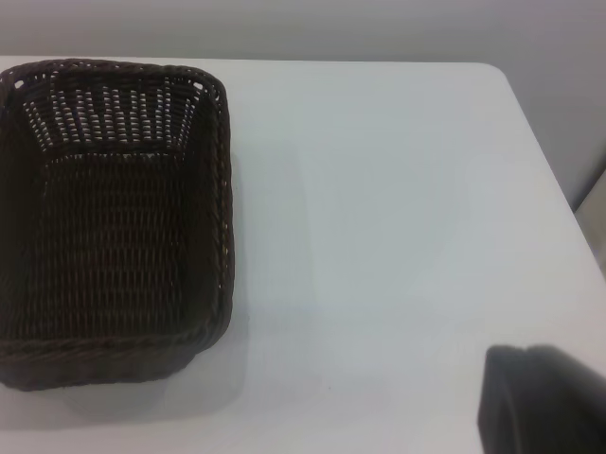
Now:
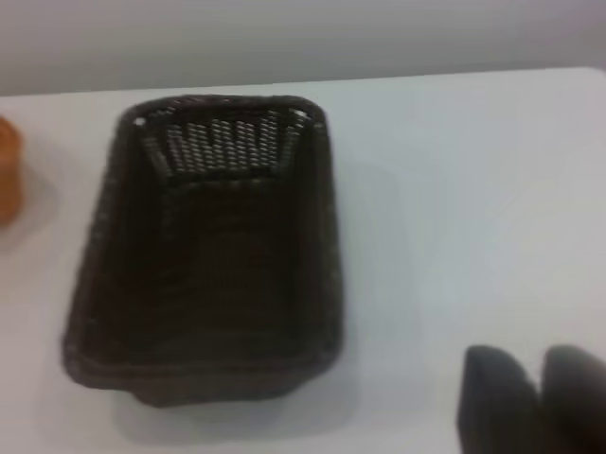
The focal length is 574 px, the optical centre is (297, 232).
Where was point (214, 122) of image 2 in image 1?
[104, 90]
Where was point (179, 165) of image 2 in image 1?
[63, 135]
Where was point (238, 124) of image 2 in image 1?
[130, 93]
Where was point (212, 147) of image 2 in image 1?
[101, 116]
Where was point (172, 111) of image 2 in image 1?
[56, 75]
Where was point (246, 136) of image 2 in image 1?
[140, 107]
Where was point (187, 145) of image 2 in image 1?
[72, 113]
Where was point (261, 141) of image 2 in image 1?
[156, 113]
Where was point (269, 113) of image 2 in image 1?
[164, 83]
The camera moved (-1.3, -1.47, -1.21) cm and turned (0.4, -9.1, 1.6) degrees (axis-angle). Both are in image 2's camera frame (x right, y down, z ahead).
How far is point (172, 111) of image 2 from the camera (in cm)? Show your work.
In image 1: (56, 75)
Lens distortion: small
Without the rotation = (56, 75) rotated by (-0.4, 9.1, -1.6) degrees = (154, 92)
Disparity in y = 92 − 111 = -19 px
Pixels from centre = 92 − 232 = -140 px
Depth = (focal length × move down − pixels from centre × move ahead) / disparity = (574 × (-1.47) − (-140) × (-1.21)) / (-19) = (-843.78 − 169.4) / (-19) = -1013.18 / (-19) = 53.3 cm
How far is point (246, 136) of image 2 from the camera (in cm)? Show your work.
In image 1: (140, 107)
Lens distortion: small
Without the rotation = (140, 107) rotated by (-0.4, 9.1, -1.6) degrees = (232, 118)
Disparity in y = 118 − 136 = -18 px
Pixels from centre = 118 − 232 = -114 px
Depth = (focal length × move down − pixels from centre × move ahead) / disparity = (574 × (-1.47) − (-114) × (-1.21)) / (-18) = (-843.78 − 137.94) / (-18) = -981.72 / (-18) = 54.5 cm
